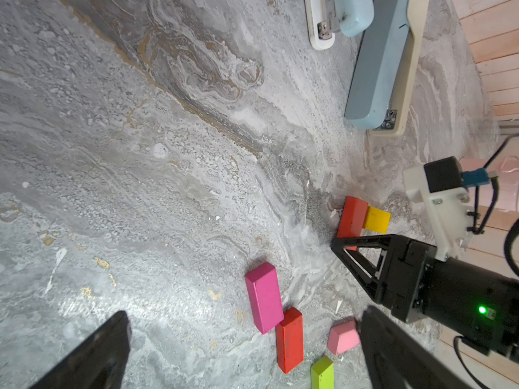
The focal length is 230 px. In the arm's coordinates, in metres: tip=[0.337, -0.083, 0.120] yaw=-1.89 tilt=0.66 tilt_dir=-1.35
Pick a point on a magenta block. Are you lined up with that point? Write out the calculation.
Magenta block: pixel (262, 277)
Going straight down, the gripper lands at: (171, 237)
Gap right in the picture ≈ 0.078 m
Gap up in the picture ≈ -0.049 m
Picture right, in the arm's axes = (cos(yaw), sin(yaw)) = (cos(-1.89), sin(-1.89)) = (-0.314, -0.949)
Picture up, in the arm's axes = (-sin(yaw), cos(yaw)) = (0.949, -0.314)
Move = gap right × picture right + gap up × picture up = 0.078 × (-0.314, -0.949) + (-0.049) × (0.949, -0.314) = (-0.071, -0.059) m
Goal = tip + move = (0.337, -0.083) + (-0.071, -0.059) = (0.266, -0.142) m
Distance to move = √((-0.071)² + (-0.059)²) = 0.092 m
Lined up (within 0.02 m)? 0.092 ≥ 0.02, so no
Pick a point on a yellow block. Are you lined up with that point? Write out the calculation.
Yellow block: pixel (378, 218)
Going straight down, the gripper lands at: (171, 237)
Gap right in the picture ≈ 0.267 m
Gap up in the picture ≈ -0.023 m, ignoring height (the point only appears above the landing spot because of the viewpoint)
Picture right, in the arm's axes = (cos(yaw), sin(yaw)) = (cos(-1.89), sin(-1.89)) = (-0.314, -0.949)
Picture up, in the arm's axes = (-sin(yaw), cos(yaw)) = (0.949, -0.314)
Move = gap right × picture right + gap up × picture up = 0.267 × (-0.314, -0.949) + (-0.023) × (0.949, -0.314) = (-0.106, -0.246) m
Goal = tip + move = (0.337, -0.083) + (-0.106, -0.246) = (0.231, -0.329) m
Distance to move = √((-0.106)² + (-0.246)²) = 0.268 m
Lined up (within 0.02 m)? 0.268 ≥ 0.02, so no
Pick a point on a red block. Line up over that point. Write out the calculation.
Red block: pixel (290, 328)
Going straight down, the gripper lands at: (171, 237)
Gap right in the picture ≈ 0.117 m
Gap up in the picture ≈ -0.115 m
Picture right, in the arm's axes = (cos(yaw), sin(yaw)) = (cos(-1.89), sin(-1.89)) = (-0.314, -0.949)
Picture up, in the arm's axes = (-sin(yaw), cos(yaw)) = (0.949, -0.314)
Move = gap right × picture right + gap up × picture up = 0.117 × (-0.314, -0.949) + (-0.115) × (0.949, -0.314) = (-0.146, -0.075) m
Goal = tip + move = (0.337, -0.083) + (-0.146, -0.075) = (0.191, -0.158) m
Distance to move = √((-0.146)² + (-0.075)²) = 0.164 m
Lined up already (within 0.02 m)? 0.164 ≥ 0.02, so no
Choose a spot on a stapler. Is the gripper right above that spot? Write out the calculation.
Stapler: pixel (385, 70)
Going straight down, the gripper lands at: (171, 237)
Gap right in the picture ≈ 0.213 m
Gap up in the picture ≈ 0.138 m
Picture right, in the arm's axes = (cos(yaw), sin(yaw)) = (cos(-1.89), sin(-1.89)) = (-0.314, -0.949)
Picture up, in the arm's axes = (-sin(yaw), cos(yaw)) = (0.949, -0.314)
Move = gap right × picture right + gap up × picture up = 0.213 × (-0.314, -0.949) + 0.138 × (0.949, -0.314) = (0.064, -0.245) m
Goal = tip + move = (0.337, -0.083) + (0.064, -0.245) = (0.401, -0.328) m
Distance to move = √(0.064² + (-0.245)²) = 0.253 m
Lined up (within 0.02 m)? 0.253 ≥ 0.02, so no
